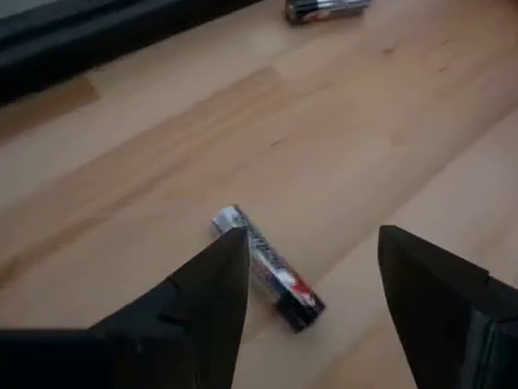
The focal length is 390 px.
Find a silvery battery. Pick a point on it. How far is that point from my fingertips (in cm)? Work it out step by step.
Where the fingertips would meet: at (309, 246), depth ≈ 11.0 cm
Silvery battery: at (296, 300), depth ≈ 13.7 cm
Ahead = object depth - fingertip depth = 13.7 - 11.0 = 2.7 cm
Right of the fingertips ≈ -0.2 cm
Down from the fingertips ≈ 2.4 cm
Total distance = √(ahead² + right² + down²) = √(2.7² + (-0.2)² + 2.4²) = 3.6 cm
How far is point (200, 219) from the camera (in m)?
0.15
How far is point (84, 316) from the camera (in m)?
0.13
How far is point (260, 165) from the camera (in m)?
0.17
